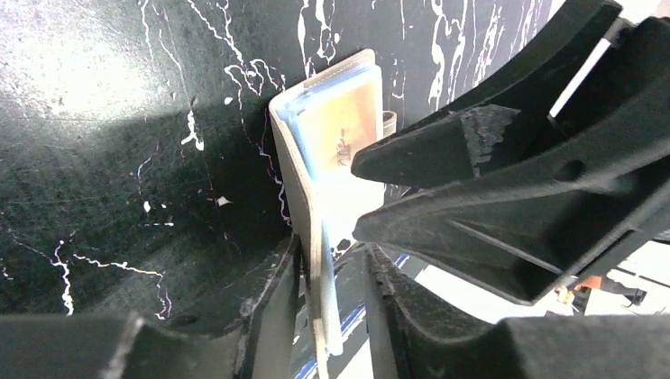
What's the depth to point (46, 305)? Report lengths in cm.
about 12.1 cm

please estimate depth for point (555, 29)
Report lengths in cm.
about 15.5 cm

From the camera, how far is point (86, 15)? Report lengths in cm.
about 10.6 cm

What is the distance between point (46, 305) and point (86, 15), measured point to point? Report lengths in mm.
about 88 mm

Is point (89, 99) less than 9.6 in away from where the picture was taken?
yes

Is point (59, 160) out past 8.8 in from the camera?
no

